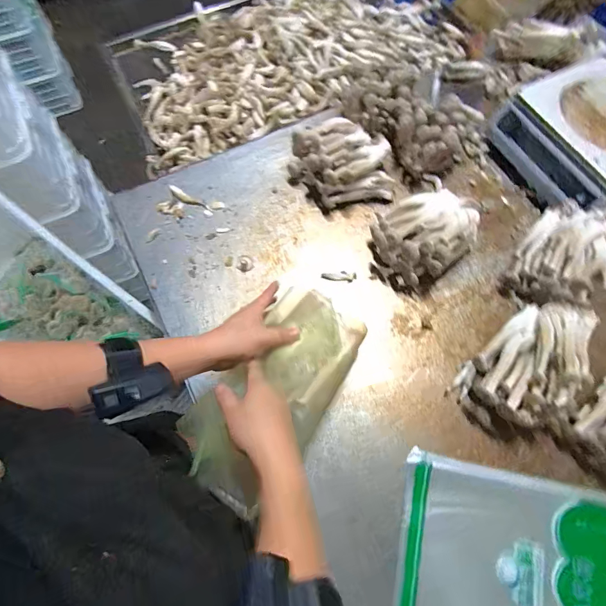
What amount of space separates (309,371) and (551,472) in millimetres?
369

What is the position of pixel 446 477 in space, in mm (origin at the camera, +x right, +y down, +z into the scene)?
(197, 240, 504)

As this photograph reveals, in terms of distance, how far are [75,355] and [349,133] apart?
1.840ft

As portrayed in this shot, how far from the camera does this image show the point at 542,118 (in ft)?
2.054

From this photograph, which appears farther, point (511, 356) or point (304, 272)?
point (304, 272)

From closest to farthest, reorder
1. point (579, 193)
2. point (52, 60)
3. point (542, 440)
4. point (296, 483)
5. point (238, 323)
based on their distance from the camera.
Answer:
point (296, 483)
point (238, 323)
point (542, 440)
point (579, 193)
point (52, 60)

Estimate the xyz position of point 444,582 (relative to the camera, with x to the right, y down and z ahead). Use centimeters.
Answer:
(18.1, 35.8, 46.9)

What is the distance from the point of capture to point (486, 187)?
2.341 ft

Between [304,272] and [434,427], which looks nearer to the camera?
[434,427]

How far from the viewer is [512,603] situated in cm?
45.0

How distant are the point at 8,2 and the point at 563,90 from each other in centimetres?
199.9

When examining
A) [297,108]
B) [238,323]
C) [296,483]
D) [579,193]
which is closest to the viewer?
[296,483]

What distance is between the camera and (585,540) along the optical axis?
1.540 ft

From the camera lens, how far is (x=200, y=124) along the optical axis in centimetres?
88.8

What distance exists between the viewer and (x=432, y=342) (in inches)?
22.89

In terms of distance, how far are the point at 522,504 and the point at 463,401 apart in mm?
147

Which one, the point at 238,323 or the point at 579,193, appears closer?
the point at 238,323

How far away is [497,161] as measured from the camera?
0.722m

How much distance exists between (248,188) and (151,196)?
0.177 meters

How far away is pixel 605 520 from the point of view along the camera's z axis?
47.1 cm

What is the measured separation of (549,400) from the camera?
18.46 inches

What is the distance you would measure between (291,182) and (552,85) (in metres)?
0.494

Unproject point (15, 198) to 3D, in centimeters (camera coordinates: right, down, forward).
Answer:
(-67.4, -24.6, 89.2)
